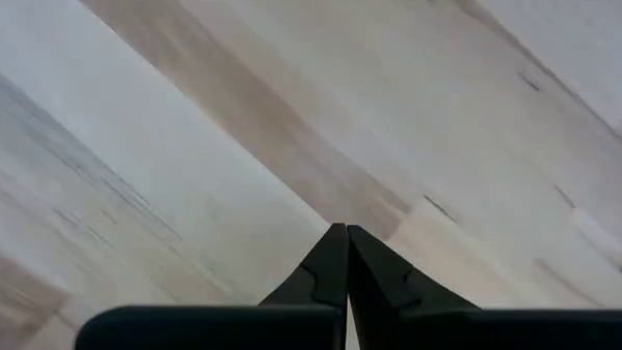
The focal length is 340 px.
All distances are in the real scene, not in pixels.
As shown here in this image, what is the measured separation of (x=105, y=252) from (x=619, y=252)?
0.231 m

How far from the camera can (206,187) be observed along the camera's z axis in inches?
5.54

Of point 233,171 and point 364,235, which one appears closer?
point 364,235

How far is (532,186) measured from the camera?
15.6cm

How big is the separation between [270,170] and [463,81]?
9.9cm

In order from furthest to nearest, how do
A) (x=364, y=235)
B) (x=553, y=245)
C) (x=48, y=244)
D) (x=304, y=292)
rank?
1. (x=553, y=245)
2. (x=48, y=244)
3. (x=364, y=235)
4. (x=304, y=292)

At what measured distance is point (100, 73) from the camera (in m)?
0.141

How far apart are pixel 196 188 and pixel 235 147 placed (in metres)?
0.024

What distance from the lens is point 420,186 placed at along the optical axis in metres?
0.150

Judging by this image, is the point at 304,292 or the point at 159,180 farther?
the point at 159,180

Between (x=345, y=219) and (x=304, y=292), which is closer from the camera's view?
(x=304, y=292)

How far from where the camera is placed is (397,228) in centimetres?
14.7

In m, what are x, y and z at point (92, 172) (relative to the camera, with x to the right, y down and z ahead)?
(-0.089, -0.001, 0.137)

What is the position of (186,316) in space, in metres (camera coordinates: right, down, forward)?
(-0.013, 0.015, 0.035)

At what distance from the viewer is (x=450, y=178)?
152 mm

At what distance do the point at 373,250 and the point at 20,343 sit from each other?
14.1 cm

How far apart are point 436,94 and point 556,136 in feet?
0.208

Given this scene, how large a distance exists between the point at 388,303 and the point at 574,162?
6.03 inches

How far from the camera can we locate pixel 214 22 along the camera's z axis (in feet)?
0.488

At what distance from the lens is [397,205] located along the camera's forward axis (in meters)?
0.148

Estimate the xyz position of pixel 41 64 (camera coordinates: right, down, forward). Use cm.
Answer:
(-11.1, -4.5, 13.9)

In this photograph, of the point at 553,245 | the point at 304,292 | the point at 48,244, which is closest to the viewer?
the point at 304,292

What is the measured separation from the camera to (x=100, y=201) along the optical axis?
136 mm
